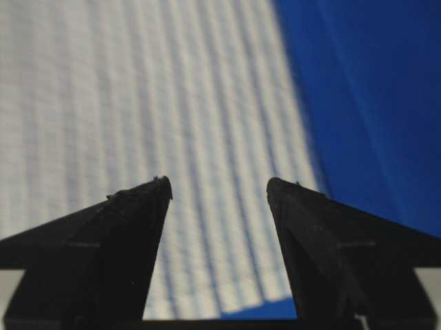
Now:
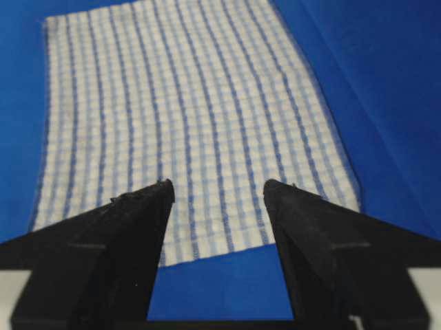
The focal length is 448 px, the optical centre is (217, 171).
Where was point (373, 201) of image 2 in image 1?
hidden
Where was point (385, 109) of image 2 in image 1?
[374, 92]
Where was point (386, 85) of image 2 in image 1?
[377, 54]
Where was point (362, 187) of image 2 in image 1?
hidden
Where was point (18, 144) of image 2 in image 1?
out of view
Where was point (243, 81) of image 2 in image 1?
[192, 42]
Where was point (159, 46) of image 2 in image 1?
out of view
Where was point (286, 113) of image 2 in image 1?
[249, 97]
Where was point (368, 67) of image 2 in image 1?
[356, 22]
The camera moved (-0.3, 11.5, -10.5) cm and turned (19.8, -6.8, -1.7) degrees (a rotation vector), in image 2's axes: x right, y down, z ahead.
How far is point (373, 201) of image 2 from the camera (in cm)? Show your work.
Match in image 1: hidden, so can't triangulate
Depth by eye ~ 36.3 cm
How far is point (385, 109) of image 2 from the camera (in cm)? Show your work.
Match in image 1: (374, 92)
Lens distortion: small
With the camera's turn undone = (374, 92) rotated by (-19.8, 6.8, 1.7) degrees = (437, 254)
Shift in y = 254 - 109 = 145 px
Pixels from centre = 254 - 171 = 83 px
Depth = (focal length * move down - pixels from centre * move ahead) / shift = (448 * 11.5 - 83 * (-10.5)) / 145 = (5152 - (-871.5)) / 145 = 6023.5 / 145 = 41.5 cm
